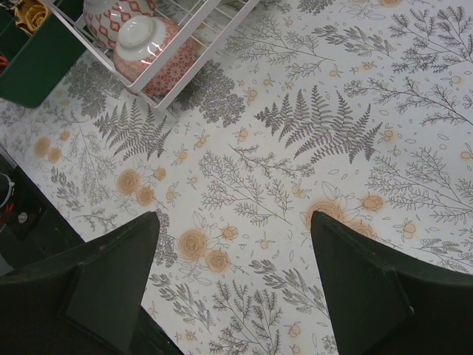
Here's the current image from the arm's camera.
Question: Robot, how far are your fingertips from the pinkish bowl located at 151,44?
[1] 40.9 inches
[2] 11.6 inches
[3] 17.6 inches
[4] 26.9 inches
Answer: [2]

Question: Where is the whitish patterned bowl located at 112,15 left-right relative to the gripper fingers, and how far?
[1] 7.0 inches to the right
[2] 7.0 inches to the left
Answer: [2]

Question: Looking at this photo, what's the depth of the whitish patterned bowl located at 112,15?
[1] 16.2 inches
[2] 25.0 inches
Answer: [1]

